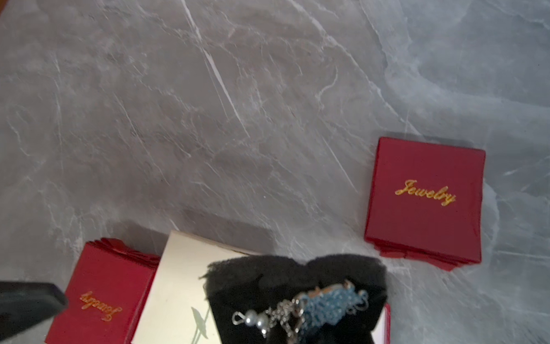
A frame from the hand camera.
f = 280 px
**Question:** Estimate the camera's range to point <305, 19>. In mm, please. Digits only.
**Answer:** 325

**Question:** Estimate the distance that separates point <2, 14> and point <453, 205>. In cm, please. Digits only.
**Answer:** 70.8

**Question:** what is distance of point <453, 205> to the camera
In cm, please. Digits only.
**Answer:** 20.8

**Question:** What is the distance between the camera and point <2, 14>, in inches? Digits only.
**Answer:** 19.7

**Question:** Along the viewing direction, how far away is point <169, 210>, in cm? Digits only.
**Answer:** 30.4

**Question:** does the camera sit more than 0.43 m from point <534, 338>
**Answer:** No

